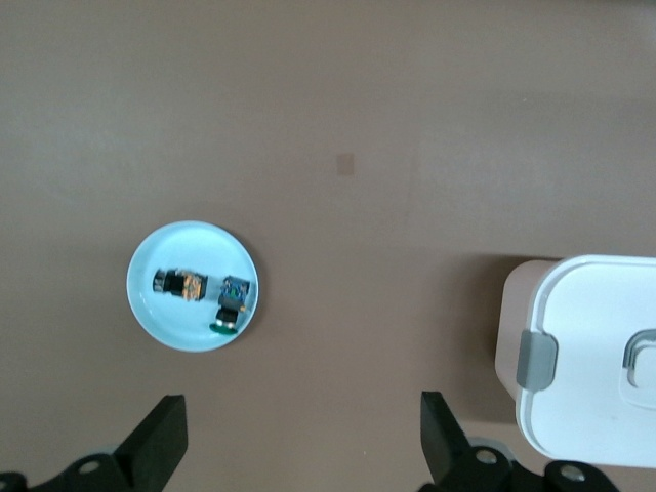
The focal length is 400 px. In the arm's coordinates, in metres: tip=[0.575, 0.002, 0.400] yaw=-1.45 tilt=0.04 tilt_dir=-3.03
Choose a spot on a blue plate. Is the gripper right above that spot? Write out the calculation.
Blue plate: pixel (201, 248)
Where the gripper would land: (324, 258)
Gap right in the image ≈ -0.175 m
Gap up in the image ≈ 0.018 m
Image right, in the arm's axes = (cos(yaw), sin(yaw)) = (cos(-1.45), sin(-1.45)) = (0.121, -0.993)
Image up, in the arm's axes = (-sin(yaw), cos(yaw)) = (0.993, 0.121)
Move = gap right * image right + gap up * image up = -0.175 * (0.121, -0.993) + 0.018 * (0.993, 0.121) = (-0.003, 0.176) m
Goal = tip + move = (0.575, 0.002) + (-0.003, 0.176) = (0.572, 0.178) m
Distance to move = sqrt((-0.003)^2 + 0.176^2) = 0.176 m
Lined up (within 0.02 m)? 0.176 >= 0.02, so no
